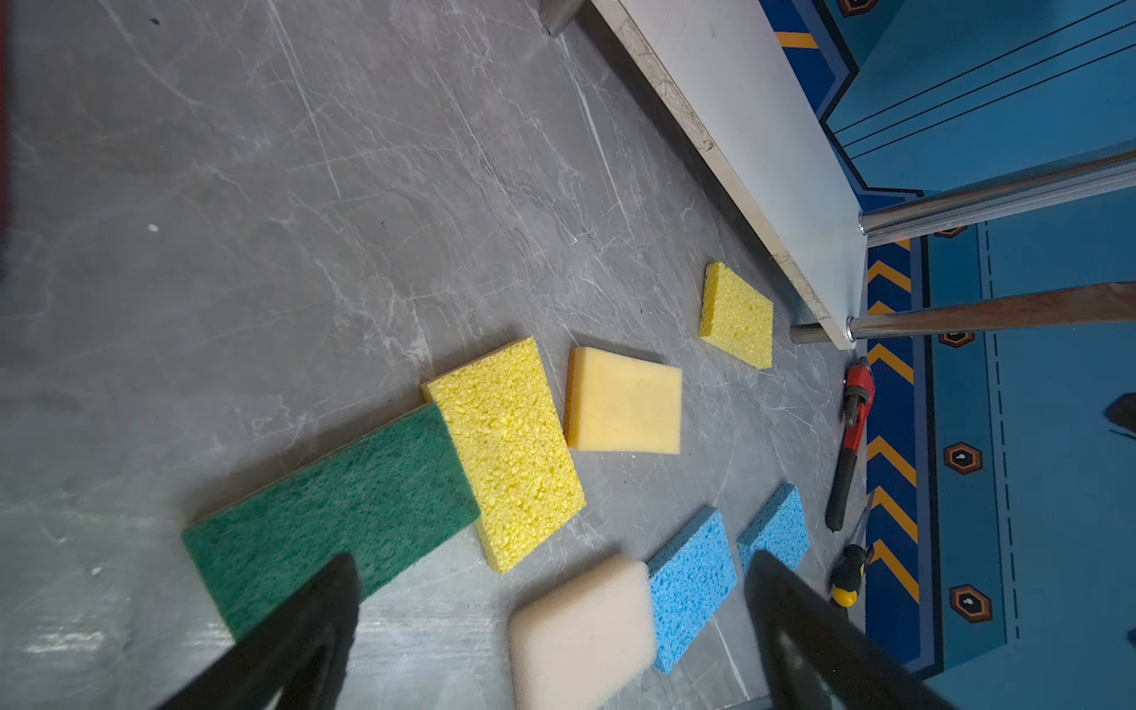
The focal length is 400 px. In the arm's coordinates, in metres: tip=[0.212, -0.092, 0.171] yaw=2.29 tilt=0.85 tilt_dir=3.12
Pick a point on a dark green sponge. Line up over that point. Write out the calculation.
Dark green sponge: at (380, 501)
Where the gripper would land: (392, 481)
Offset right in the picture ≈ -0.005 m
Offset up in the picture ≈ -0.009 m
Picture right, in the arm's axes = (cos(yaw), sin(yaw)) = (cos(2.29), sin(2.29)) = (-0.659, 0.752)
Picture up, in the arm's axes = (-sin(yaw), cos(yaw)) = (-0.752, -0.659)
Move = offset right * picture right + offset up * picture up = -0.005 * (-0.659, 0.752) + (-0.009) * (-0.752, -0.659) = (0.010, 0.002) m
Target = tip + move = (0.212, -0.092) + (0.010, 0.002) = (0.222, -0.090) m
Distance to move = sqrt(0.010^2 + 0.002^2) = 0.010 m
Lined up before the move (within 0.02 m)? 0.010 < 0.02, so yes
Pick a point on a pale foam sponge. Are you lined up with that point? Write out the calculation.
Pale foam sponge: at (581, 637)
Where the gripper would land: (392, 481)
Offset right in the picture ≈ 0.123 m
Offset up in the picture ≈ -0.107 m
Picture right, in the arm's axes = (cos(yaw), sin(yaw)) = (cos(2.29), sin(2.29)) = (-0.659, 0.752)
Picture up, in the arm's axes = (-sin(yaw), cos(yaw)) = (-0.752, -0.659)
Move = offset right * picture right + offset up * picture up = 0.123 * (-0.659, 0.752) + (-0.107) * (-0.752, -0.659) = (-0.001, 0.163) m
Target = tip + move = (0.212, -0.092) + (-0.001, 0.163) = (0.211, 0.071) m
Distance to move = sqrt((-0.001)^2 + 0.163^2) = 0.163 m
Lined up (within 0.02 m)? 0.163 >= 0.02, so no
